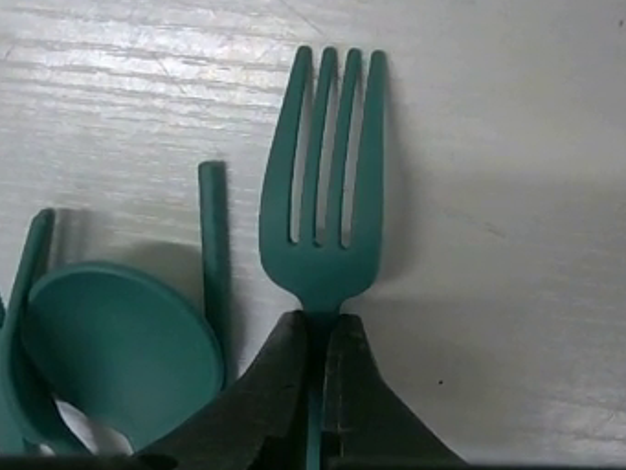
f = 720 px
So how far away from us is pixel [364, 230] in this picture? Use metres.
0.138 metres.

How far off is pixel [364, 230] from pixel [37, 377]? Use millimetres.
77 millimetres.

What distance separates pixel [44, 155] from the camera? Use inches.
6.1 inches.

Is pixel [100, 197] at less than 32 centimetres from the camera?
Yes.

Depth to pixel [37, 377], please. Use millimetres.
156 millimetres.

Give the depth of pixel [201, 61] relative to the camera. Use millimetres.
144 millimetres.

